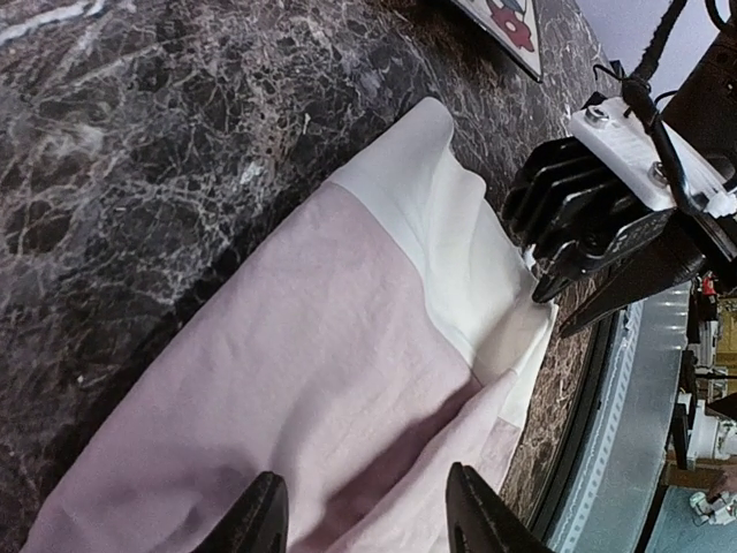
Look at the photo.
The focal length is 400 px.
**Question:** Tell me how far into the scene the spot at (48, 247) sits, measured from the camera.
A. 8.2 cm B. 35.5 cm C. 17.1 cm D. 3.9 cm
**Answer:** A. 8.2 cm

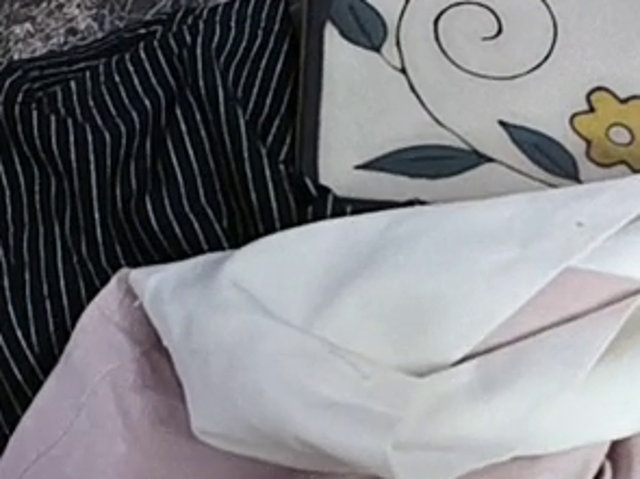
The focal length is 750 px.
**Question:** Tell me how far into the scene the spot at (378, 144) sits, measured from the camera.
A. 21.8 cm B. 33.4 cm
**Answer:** A. 21.8 cm

